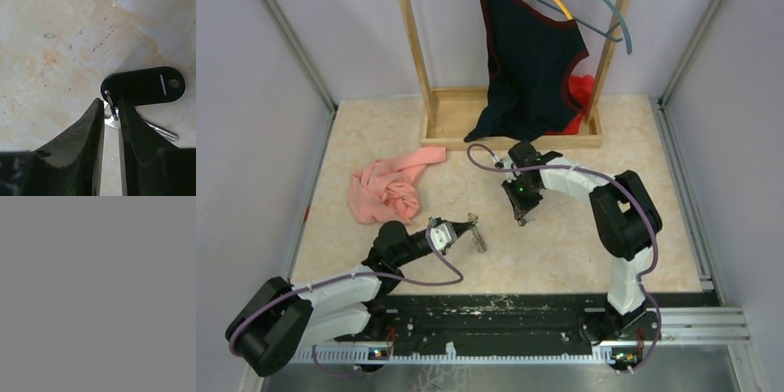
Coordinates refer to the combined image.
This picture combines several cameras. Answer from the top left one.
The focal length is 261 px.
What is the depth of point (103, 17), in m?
0.134
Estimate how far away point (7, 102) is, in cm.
18.3
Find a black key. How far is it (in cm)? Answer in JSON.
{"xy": [145, 87], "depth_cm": 14.6}
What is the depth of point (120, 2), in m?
0.127
